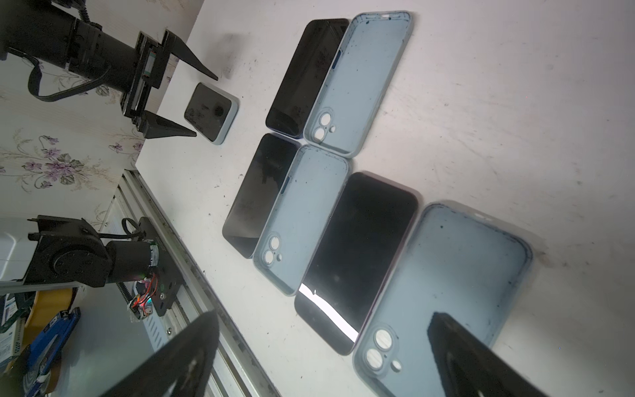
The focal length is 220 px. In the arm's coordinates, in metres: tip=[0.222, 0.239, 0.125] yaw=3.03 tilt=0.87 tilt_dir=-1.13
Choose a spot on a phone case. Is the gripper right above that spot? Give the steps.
Phone case: at (378, 32)
Going straight down, the gripper lands at: (390, 289)
Offset right in the picture ≈ 0.005 m, ignoring height (the point only appears left of the landing spot because of the viewpoint)
Offset up in the picture ≈ 0.249 m
Picture right, in the arm's axes = (cos(yaw), sin(yaw)) = (cos(3.03), sin(3.03)) = (-0.994, 0.111)
Picture up, in the arm's axes = (-sin(yaw), cos(yaw)) = (-0.111, -0.994)
Move = offset right × picture right + offset up × picture up = 0.005 × (-0.994, 0.111) + 0.249 × (-0.111, -0.994) = (-0.033, -0.247) m
New position = tip + move = (0.222, 0.239) + (-0.033, -0.247) = (0.189, -0.008) m
Length of the move = √((-0.033)² + (-0.247)²) = 0.249 m
Lined up (within 0.02 m)? 0.249 ≥ 0.02, so no
